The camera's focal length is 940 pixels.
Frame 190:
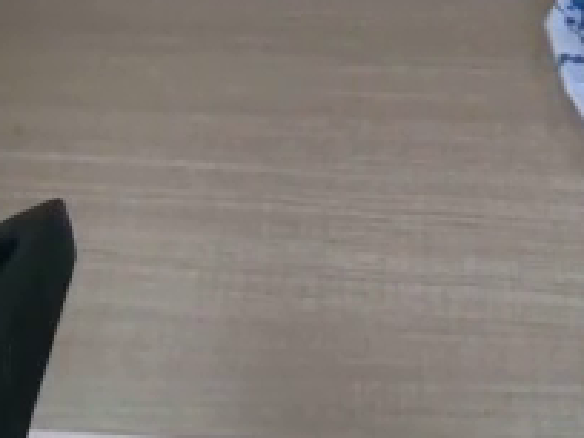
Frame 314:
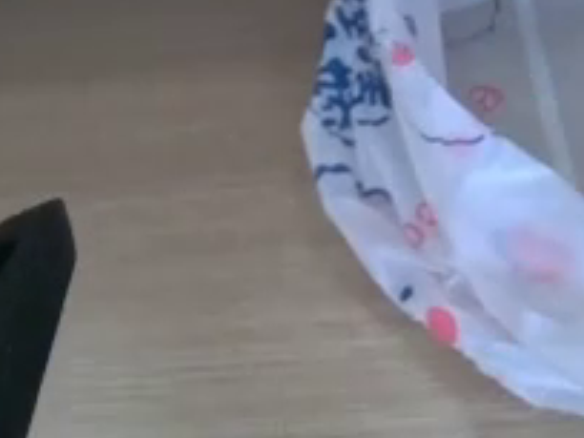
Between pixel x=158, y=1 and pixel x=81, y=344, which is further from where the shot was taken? pixel x=158, y=1
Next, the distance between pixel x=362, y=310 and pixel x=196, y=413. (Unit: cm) 7.8cm
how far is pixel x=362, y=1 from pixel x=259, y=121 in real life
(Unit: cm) 7.1cm
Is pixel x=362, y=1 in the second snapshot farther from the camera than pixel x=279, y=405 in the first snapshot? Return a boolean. true
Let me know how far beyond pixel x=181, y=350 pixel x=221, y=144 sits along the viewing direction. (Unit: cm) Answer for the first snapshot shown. 6.0cm
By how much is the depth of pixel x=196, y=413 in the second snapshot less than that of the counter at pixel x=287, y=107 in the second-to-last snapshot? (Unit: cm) 8.8cm
